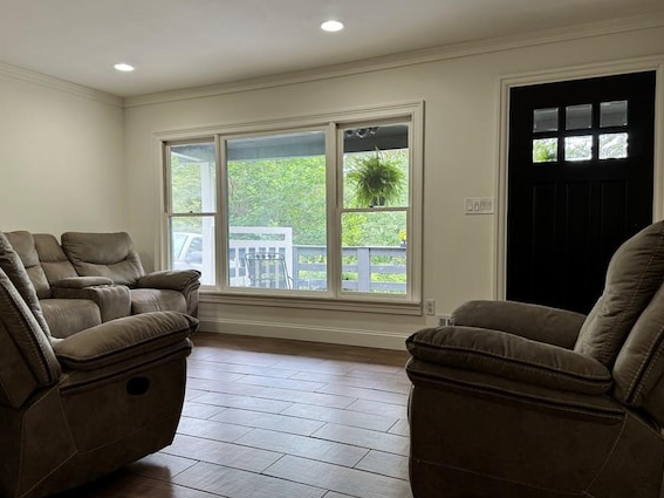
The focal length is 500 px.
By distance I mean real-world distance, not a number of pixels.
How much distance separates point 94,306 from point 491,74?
353cm

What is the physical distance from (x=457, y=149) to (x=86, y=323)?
3.15 metres

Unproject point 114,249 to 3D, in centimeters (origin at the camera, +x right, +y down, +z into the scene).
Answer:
(-210, 0, 478)

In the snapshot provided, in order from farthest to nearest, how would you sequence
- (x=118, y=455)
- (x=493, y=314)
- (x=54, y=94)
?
(x=54, y=94)
(x=493, y=314)
(x=118, y=455)

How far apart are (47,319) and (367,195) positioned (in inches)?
105

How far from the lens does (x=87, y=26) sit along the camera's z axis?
11.5 feet

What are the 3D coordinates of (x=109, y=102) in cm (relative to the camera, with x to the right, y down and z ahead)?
(-238, -157, 531)

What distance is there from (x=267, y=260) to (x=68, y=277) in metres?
1.77

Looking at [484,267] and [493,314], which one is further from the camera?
[484,267]

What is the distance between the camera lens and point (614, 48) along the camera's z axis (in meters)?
3.48

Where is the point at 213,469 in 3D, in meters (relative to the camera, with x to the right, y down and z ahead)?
(-0.49, 0.91, 2.04)

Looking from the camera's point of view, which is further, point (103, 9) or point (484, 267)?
point (484, 267)

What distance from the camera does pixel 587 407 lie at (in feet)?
4.69

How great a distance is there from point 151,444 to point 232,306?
9.75 feet

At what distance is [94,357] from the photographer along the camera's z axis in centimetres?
169

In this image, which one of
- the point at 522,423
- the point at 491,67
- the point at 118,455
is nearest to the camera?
the point at 522,423

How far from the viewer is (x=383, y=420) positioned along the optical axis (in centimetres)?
260

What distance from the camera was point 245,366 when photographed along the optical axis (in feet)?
12.1

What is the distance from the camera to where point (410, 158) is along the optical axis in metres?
4.19

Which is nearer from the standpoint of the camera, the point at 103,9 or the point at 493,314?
the point at 493,314

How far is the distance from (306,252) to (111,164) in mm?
2433

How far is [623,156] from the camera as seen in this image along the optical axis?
11.4ft

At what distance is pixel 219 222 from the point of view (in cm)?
505
